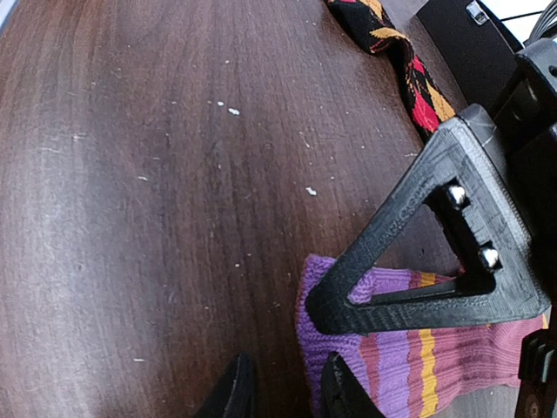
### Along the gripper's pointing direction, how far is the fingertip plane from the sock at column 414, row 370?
Looks like 14 millimetres.

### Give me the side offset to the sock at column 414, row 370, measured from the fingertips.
Just about 61 millimetres to the right.

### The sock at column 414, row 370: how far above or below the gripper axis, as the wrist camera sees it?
That's 32 millimetres down, gripper frame.

